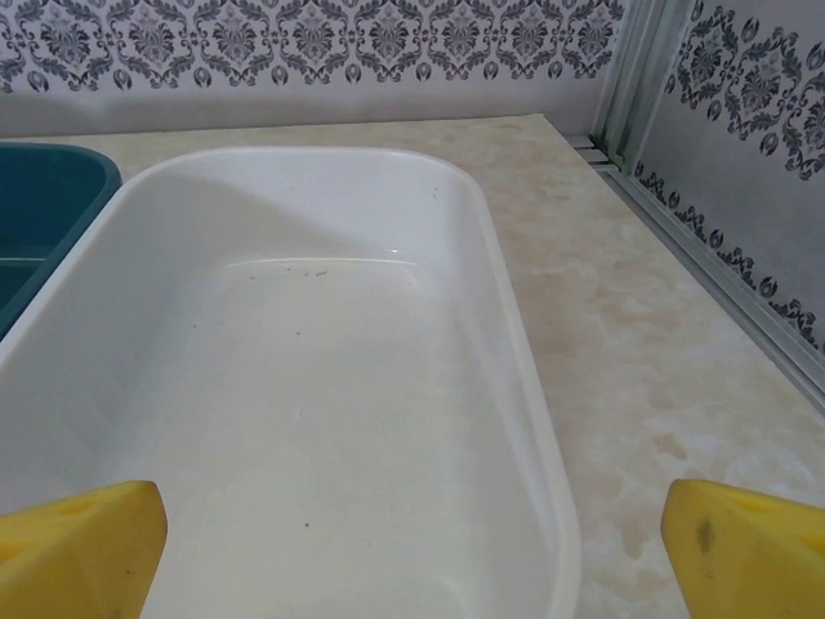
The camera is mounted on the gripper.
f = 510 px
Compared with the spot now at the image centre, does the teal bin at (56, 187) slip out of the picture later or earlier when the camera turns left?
later
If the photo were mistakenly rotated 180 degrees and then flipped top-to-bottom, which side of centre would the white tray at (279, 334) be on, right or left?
right
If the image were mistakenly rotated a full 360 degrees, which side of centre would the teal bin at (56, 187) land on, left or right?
left
